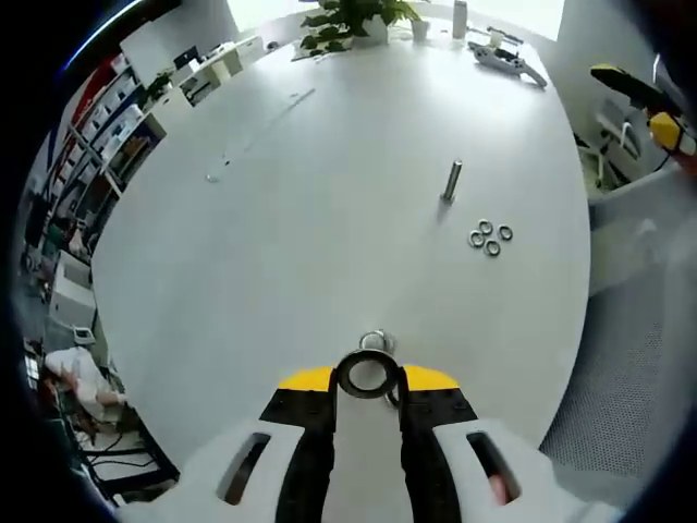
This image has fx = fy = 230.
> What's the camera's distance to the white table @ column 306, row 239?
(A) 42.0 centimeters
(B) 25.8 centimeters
B
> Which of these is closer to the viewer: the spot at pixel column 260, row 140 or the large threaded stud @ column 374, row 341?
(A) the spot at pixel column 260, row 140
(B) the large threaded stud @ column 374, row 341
B
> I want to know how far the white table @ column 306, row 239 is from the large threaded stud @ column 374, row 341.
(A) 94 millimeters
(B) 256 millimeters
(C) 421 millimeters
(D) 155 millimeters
D
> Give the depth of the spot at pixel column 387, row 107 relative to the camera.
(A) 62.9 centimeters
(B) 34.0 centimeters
B
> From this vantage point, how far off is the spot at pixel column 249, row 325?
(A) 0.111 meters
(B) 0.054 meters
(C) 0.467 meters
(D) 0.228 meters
D
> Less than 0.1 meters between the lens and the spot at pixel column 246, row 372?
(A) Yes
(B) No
B
